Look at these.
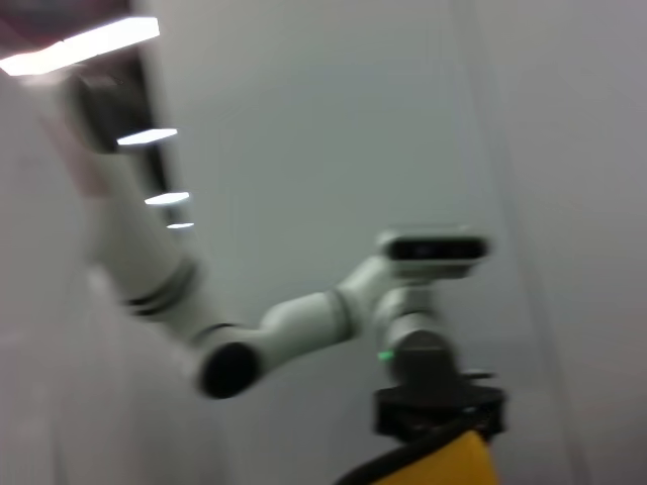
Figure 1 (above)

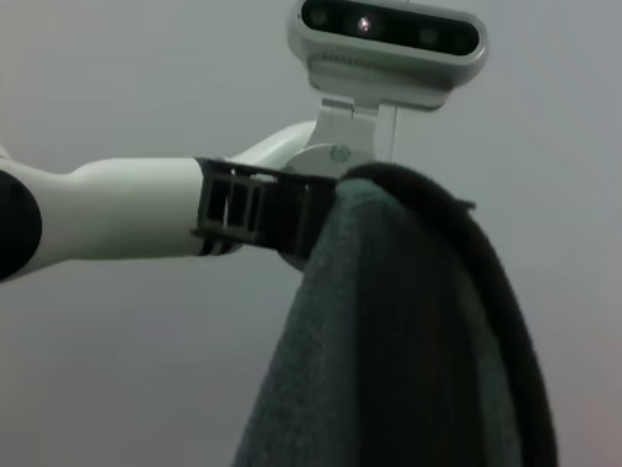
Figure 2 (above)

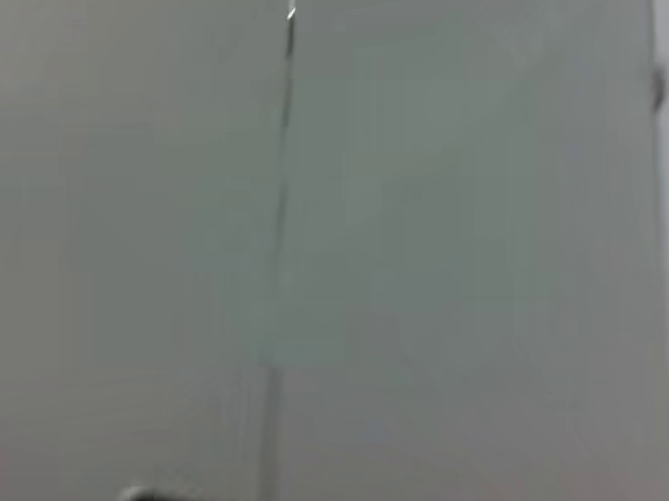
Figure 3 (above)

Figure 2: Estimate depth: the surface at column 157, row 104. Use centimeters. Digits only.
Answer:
69.0
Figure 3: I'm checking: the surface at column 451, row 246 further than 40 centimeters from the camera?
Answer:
Yes.
